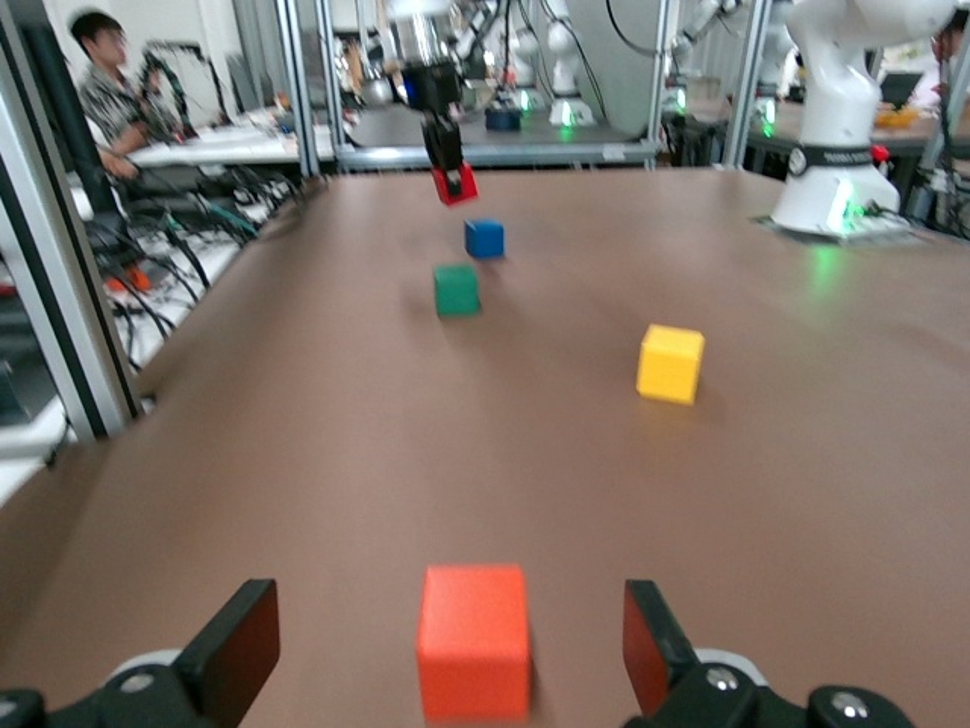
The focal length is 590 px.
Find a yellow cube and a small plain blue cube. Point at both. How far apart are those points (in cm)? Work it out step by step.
Yellow cube: pixel (672, 352), depth ≈ 51.9 cm
Small plain blue cube: pixel (482, 234), depth ≈ 90.4 cm
Difference across the image ≈ 25.9 cm
Depth difference = 90.4 − 51.9 = 38.5 cm
Total distance = √(difference across the image² + depth difference²) = √(25.9² + 38.5²) = 46.4 cm
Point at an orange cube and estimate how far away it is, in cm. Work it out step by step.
Position in the image: (473, 630)
Edges: (417, 643), (528, 643)
Span in the image = 528 − 417 = 111 px
Actual span ≈ 4.9 cm
Depth = focal length × actual span / span in the image = 590 × 4.9 / 111 = 26.0 cm
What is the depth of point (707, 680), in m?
0.104
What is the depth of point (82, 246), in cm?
42.0
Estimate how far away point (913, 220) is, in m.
1.060
